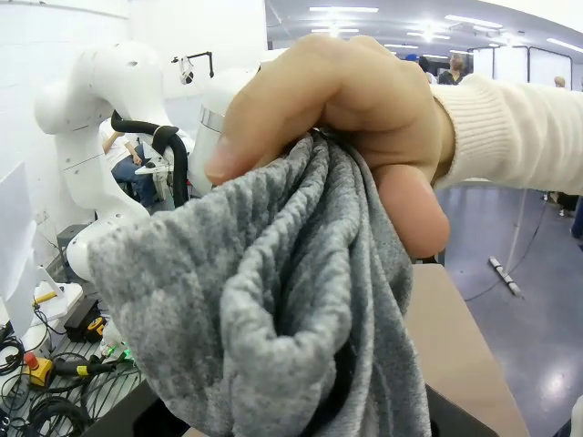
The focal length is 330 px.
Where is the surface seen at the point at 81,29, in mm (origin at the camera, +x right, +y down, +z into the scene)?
(-2260, -2140, 2579)

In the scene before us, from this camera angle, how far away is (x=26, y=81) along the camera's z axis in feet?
6.68

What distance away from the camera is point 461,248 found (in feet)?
8.49

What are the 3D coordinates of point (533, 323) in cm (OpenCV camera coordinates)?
(155.2, 61.3, 165.7)

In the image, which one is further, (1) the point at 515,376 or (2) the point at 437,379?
(1) the point at 515,376

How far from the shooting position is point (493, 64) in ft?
15.01

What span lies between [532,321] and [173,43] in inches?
180.51

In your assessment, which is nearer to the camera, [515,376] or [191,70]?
[515,376]

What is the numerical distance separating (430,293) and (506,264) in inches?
80.55

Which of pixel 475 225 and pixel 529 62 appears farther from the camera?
pixel 529 62

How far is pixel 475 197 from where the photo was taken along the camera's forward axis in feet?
11.78

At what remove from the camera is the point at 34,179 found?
231.7 centimetres

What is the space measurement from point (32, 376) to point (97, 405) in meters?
0.23

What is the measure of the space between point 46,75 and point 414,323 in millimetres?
3461

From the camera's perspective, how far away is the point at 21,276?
0.67 m

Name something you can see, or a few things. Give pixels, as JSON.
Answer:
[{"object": "pants", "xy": [273, 309]}]

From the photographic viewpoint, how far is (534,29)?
339.0cm

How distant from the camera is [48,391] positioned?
0.63 meters
